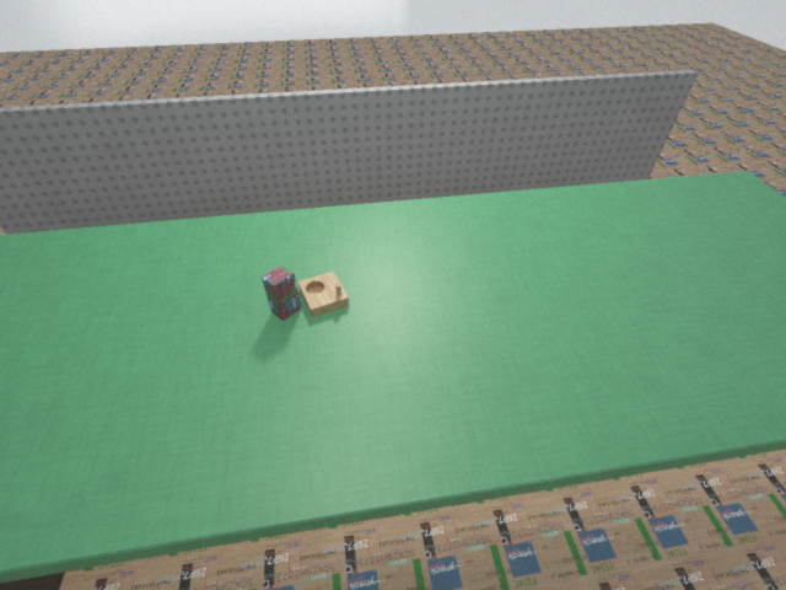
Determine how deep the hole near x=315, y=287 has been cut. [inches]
0.5
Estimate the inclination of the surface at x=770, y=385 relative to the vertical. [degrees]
90
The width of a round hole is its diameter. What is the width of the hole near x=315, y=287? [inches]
1.1
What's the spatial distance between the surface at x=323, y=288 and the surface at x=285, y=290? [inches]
3.2
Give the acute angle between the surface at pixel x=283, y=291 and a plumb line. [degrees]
1
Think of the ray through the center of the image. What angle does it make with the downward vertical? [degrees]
45
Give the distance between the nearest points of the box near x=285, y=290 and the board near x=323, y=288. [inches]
0.3
